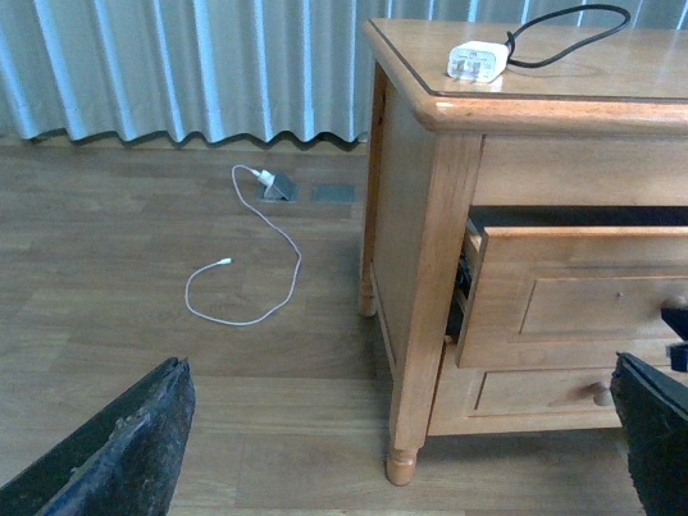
Find the depth of the drawer at (600, 297). Tell me briefly. Answer: 48.8 centimeters or so.
What is the distance between the camera and the point at (630, 316)? Tell me briefly. Answer: Close to 50.4 centimeters.
Determine whether the charger at (478, 60) is located at a distance greater than 70 centimeters from the camera. (Y/N) Answer: N
For this image, is the cabinet at (415, 281) less than 23 centimeters away from the camera? (Y/N) Answer: N
Pick the nearer of the point at (636, 270) and the point at (246, 388). Tell me briefly. Answer: The closer one is the point at (636, 270).
Which object, the point at (187, 54) or the point at (226, 430), has more distance to the camera? Tell me briefly. Answer: The point at (187, 54) is further away.
